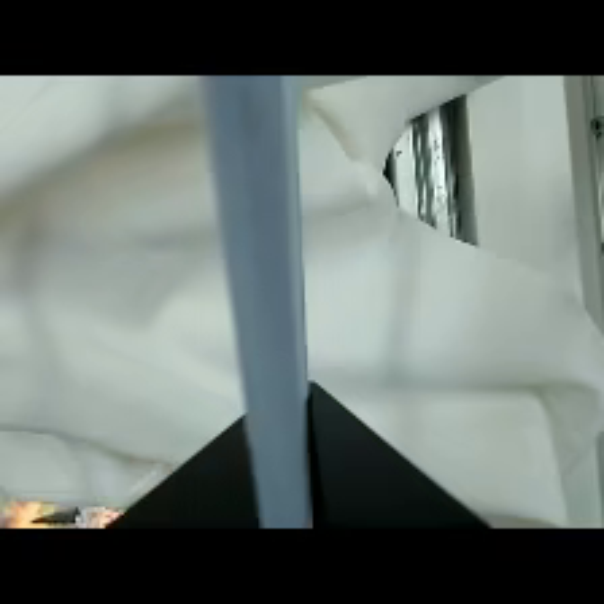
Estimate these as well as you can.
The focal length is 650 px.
<question>is the surface at (x=554, y=125) closer than 0.73 m to the camera
Write 1 for yes and 0 for no.</question>
<answer>1</answer>
<question>which of the surface at (x=60, y=489) and the surface at (x=535, y=130) does the camera see from farther away</question>
<answer>the surface at (x=535, y=130)</answer>
<question>Estimate how far from the lens the surface at (x=556, y=276) is.</question>
<answer>0.358 m</answer>
<question>Give the depth of the surface at (x=33, y=454) relative to the camera.</question>
<answer>0.309 m</answer>
<question>How far is it from the surface at (x=82, y=492) over to the surface at (x=554, y=125)?</question>
<answer>0.316 m</answer>
<question>Q: distance between the surface at (x=60, y=489) and the surface at (x=556, y=276)?</question>
<answer>0.282 m</answer>
